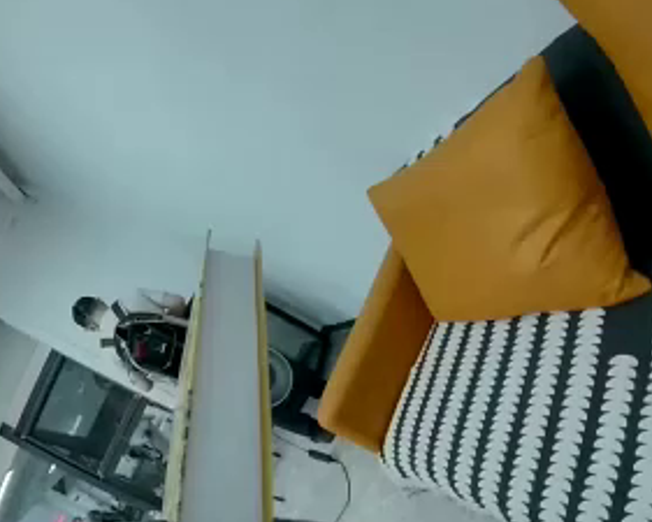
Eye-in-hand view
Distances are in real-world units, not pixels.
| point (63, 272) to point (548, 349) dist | 2041 mm |
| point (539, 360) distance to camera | 511 mm |
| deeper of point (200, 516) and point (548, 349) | point (548, 349) |
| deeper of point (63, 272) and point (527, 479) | point (63, 272) |
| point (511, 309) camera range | 583 mm |
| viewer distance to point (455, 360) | 666 mm |
